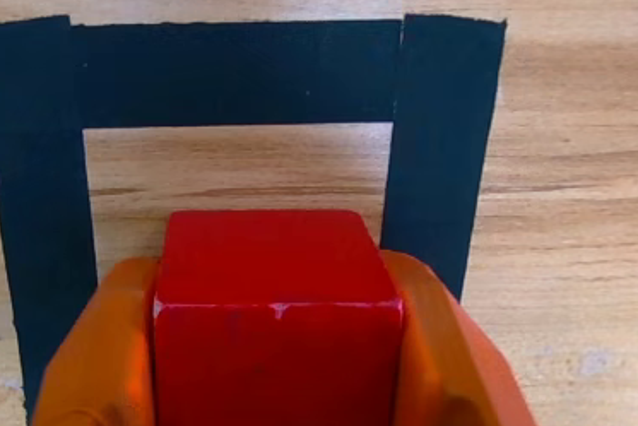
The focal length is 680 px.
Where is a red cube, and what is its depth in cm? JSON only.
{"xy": [274, 322], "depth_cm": 11.0}
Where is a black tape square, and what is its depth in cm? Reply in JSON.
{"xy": [233, 74], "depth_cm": 13.0}
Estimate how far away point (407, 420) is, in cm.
10.9
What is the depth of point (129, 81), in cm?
13.1
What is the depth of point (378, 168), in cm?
13.9
